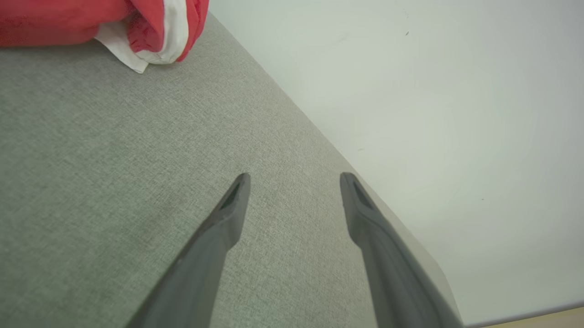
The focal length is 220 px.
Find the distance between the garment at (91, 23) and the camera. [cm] Roughly 13.0 cm.
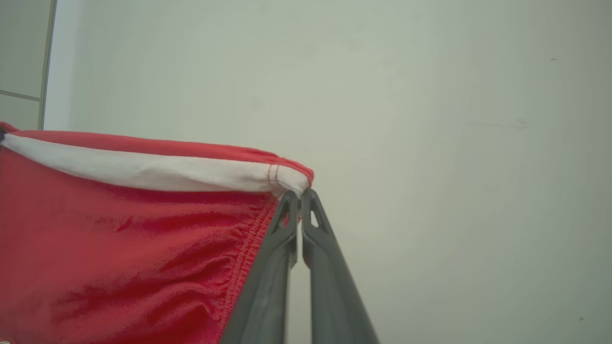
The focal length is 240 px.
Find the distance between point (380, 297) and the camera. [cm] Roughly 45.8 cm.
